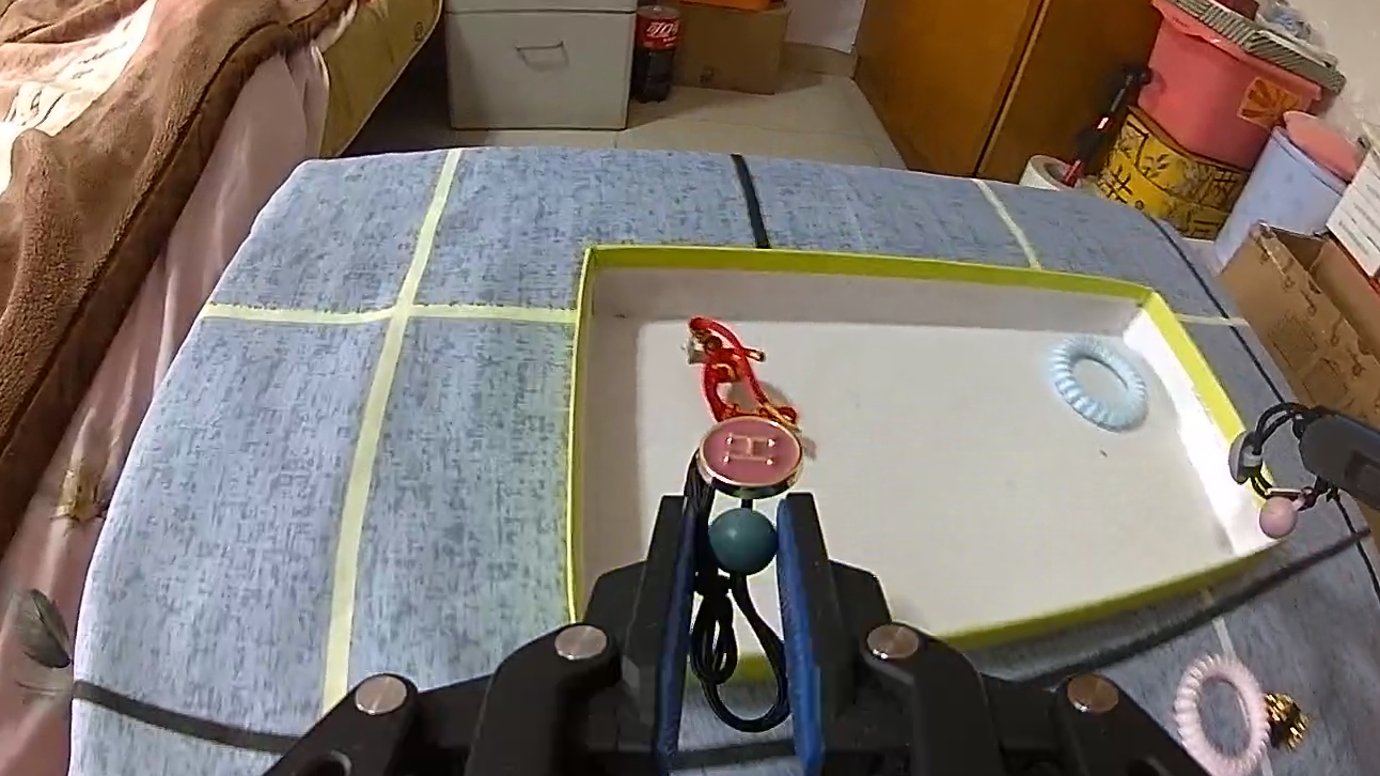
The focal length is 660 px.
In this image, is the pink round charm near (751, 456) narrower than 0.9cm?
Nope

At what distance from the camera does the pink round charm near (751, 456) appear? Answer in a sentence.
Relative to the camera, the pink round charm near (751, 456) sits at a depth of 0.13m.

